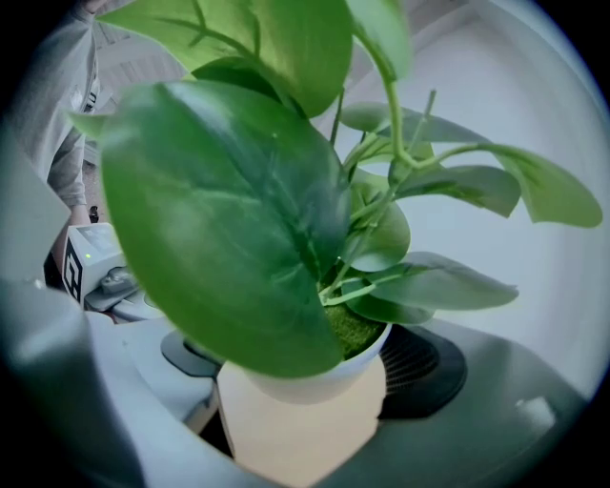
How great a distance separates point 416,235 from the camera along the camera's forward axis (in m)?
0.624

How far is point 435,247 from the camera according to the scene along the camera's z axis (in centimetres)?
53.1

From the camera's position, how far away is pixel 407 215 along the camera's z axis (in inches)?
26.92
